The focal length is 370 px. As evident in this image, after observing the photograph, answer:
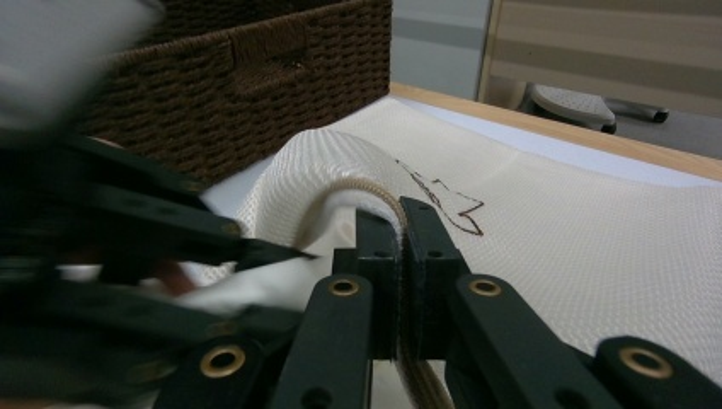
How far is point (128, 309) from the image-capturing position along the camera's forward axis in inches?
3.71

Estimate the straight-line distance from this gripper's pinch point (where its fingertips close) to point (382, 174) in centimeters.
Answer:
2.2

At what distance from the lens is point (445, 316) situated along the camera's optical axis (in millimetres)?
77

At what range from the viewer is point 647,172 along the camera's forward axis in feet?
1.05

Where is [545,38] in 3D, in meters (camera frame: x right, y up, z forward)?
(0.623, 0.557, 1.236)

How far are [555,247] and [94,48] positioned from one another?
0.859ft

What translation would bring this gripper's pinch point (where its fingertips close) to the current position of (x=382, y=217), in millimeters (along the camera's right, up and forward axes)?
(-3, 3, -15)

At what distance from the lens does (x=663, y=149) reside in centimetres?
37.2

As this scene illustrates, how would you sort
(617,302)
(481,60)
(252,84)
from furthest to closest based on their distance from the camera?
(481,60) > (252,84) > (617,302)

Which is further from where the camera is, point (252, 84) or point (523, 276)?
point (252, 84)

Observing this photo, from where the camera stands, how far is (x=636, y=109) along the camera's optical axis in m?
1.68

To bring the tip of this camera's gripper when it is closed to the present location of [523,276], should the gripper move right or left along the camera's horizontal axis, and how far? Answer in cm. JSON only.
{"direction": "right", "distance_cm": 9.2}

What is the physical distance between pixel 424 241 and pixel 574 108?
1782mm

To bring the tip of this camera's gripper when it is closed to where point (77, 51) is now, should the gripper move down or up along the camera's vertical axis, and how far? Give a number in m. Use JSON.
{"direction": "up", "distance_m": 0.037}

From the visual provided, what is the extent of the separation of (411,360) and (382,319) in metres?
0.01

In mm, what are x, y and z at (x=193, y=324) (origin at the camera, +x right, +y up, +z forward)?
(-36, -26, 78)

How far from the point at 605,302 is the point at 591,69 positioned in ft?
4.14

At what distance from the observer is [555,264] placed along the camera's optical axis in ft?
0.77

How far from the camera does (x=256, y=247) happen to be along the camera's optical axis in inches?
4.94

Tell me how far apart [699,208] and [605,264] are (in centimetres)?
11.3

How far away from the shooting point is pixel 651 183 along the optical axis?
0.31 meters

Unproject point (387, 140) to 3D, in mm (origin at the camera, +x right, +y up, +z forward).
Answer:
(28, 65, 377)

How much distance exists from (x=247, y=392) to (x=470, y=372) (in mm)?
38

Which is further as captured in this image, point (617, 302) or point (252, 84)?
point (252, 84)

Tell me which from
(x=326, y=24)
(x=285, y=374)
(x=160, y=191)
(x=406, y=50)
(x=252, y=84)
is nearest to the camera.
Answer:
(x=285, y=374)

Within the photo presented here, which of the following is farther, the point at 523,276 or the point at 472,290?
the point at 523,276

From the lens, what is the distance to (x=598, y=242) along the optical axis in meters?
0.25
